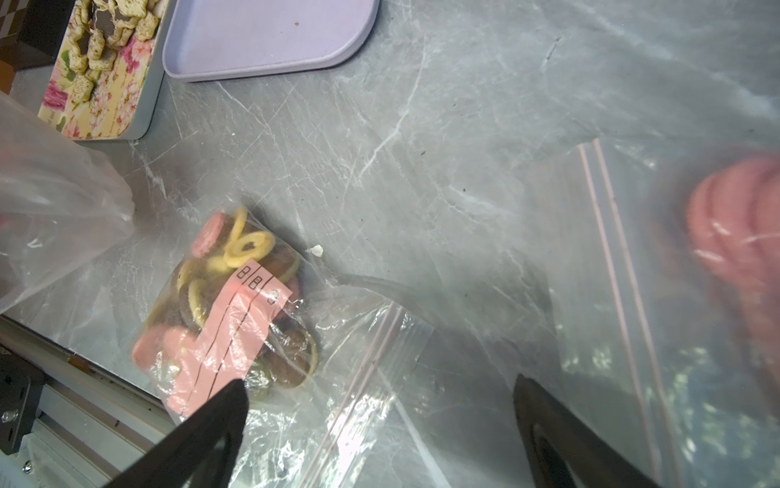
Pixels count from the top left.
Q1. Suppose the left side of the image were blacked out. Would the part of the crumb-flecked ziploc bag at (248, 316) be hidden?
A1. yes

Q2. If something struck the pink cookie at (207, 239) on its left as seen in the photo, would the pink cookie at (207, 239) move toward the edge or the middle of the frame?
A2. the middle

